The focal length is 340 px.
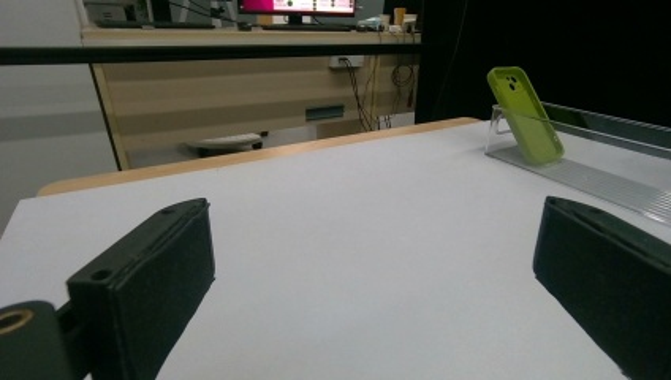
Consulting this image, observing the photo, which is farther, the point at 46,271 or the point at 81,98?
the point at 81,98

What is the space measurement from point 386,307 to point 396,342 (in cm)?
2.8

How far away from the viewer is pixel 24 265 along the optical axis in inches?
10.28

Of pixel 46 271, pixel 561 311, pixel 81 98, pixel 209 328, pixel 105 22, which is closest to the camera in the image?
pixel 209 328

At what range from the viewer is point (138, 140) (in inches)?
51.68

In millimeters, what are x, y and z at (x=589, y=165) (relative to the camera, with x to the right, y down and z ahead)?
(294, -28, 395)

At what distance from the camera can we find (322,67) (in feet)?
5.13

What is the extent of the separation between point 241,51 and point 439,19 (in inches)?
34.99

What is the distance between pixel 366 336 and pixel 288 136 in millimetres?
2274

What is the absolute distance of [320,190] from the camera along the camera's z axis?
39.2 cm

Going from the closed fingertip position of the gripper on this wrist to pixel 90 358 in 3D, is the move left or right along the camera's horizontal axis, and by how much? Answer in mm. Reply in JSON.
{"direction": "left", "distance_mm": 51}

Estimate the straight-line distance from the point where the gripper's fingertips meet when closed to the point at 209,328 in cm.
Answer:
15.6

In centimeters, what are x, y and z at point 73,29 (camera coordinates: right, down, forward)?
(-80.9, -49.5, 105.0)

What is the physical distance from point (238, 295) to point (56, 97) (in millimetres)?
1261

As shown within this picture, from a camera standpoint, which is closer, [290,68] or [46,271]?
[46,271]

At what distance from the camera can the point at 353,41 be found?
1.47 meters

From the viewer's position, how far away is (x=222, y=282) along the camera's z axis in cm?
25.2

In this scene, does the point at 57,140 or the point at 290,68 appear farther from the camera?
the point at 290,68

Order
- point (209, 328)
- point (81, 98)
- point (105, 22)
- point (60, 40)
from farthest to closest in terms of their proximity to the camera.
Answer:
point (105, 22) > point (81, 98) > point (60, 40) > point (209, 328)

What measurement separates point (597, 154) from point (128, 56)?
1.07 m

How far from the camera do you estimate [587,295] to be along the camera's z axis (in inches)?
3.06

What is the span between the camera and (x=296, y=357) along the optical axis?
19.8 cm

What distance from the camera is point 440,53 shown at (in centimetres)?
149.7

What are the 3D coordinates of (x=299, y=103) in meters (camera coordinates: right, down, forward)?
(-0.167, -0.398, 1.587)

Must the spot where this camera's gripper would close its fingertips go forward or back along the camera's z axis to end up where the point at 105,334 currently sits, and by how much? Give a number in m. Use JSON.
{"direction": "back", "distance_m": 0.057}

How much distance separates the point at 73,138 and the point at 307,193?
1.19m

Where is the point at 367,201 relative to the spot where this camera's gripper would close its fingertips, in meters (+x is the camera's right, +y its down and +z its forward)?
(0.025, 0.005, 0.258)
